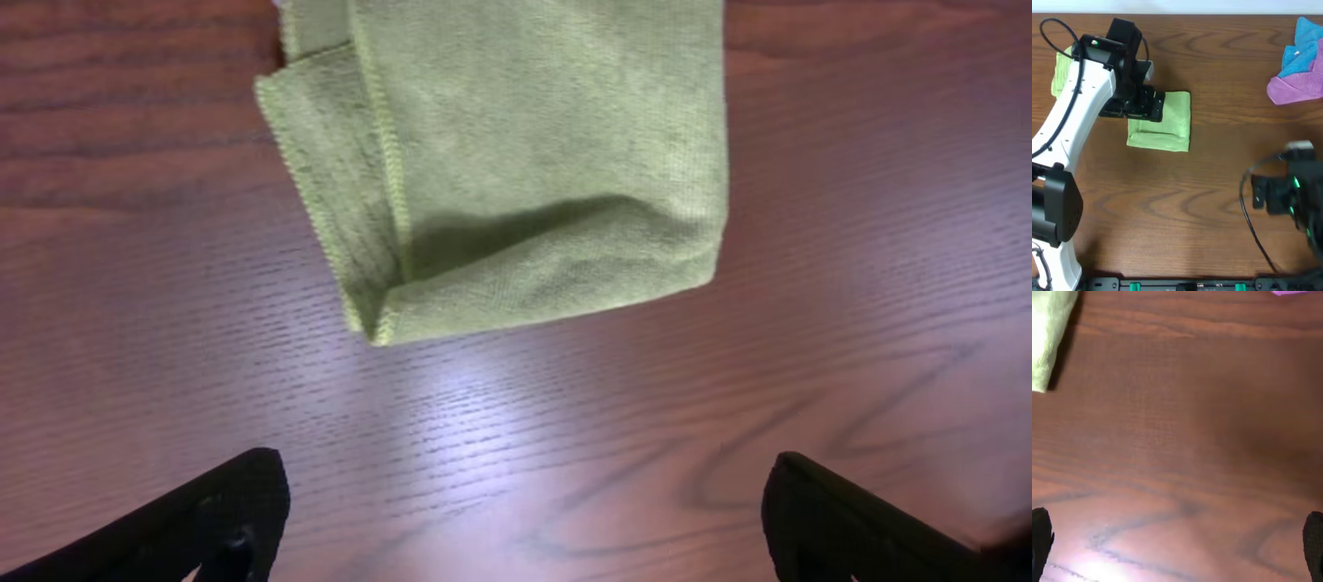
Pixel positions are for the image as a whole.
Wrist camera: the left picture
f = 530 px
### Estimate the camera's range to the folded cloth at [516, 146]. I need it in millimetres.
190 mm

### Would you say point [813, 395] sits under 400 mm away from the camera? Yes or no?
yes

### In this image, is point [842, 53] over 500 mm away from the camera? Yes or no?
no

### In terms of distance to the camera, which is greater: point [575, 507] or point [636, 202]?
point [575, 507]

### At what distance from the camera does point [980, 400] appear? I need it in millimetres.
326 mm

